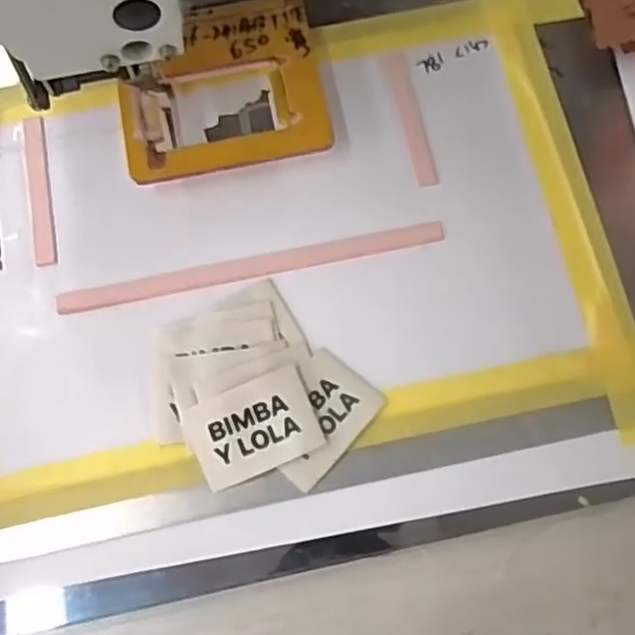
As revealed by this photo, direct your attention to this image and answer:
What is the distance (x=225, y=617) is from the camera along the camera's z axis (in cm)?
31.2

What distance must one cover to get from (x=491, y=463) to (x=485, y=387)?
3.5 cm

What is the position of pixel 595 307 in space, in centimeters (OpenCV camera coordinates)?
(13.8, -0.5, 33.1)

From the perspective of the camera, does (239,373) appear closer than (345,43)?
Yes

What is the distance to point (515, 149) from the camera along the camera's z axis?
35.5 centimetres

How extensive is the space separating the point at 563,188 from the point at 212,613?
27.5 centimetres

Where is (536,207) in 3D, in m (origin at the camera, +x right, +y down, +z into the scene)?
(0.114, -0.057, 0.345)

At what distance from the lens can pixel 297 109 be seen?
341mm

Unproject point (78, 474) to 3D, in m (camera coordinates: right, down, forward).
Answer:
(-0.113, 0.074, 0.314)

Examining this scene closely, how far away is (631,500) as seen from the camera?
12.56 inches

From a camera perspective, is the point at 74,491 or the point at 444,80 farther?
the point at 444,80

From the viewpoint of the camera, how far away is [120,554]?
1.033 feet

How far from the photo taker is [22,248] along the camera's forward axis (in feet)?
1.122

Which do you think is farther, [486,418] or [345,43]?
[345,43]

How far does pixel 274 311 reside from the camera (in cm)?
32.7

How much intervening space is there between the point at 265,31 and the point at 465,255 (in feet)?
0.522

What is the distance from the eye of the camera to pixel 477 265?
1.110ft

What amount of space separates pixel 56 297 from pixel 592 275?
271mm

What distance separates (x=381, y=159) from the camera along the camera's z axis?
356mm

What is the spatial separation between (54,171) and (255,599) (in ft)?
0.792

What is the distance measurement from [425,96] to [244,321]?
16.2 cm
